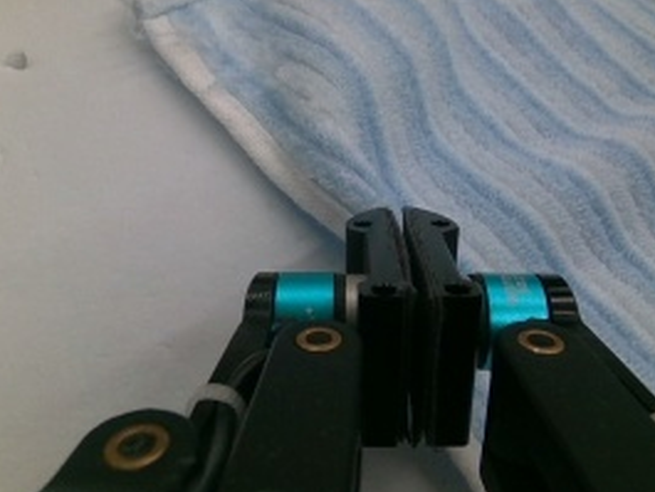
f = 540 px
Prompt: Camera distance of point (154, 129)?
Response: 133 millimetres

Prompt: Assess if point (616, 384) is at a larger distance from the camera than point (285, 216). Return a boolean.
Response: false

Prompt: What's the straight distance from point (154, 129) over to point (616, 384)?
Response: 114 millimetres

Prompt: Which has the larger distance to the camera, point (418, 461) or point (582, 218)?
Response: point (582, 218)

Prompt: Compute the depth of point (233, 357) in camera coordinates.
Response: 75 millimetres

Prompt: How far back from the lens is point (517, 431)?
Response: 67 millimetres

Prompt: Distance from point (582, 218) to point (418, 461)?
Response: 65 millimetres

Prompt: What's the spatial distance between point (233, 357) and point (285, 216)?
Response: 45 millimetres

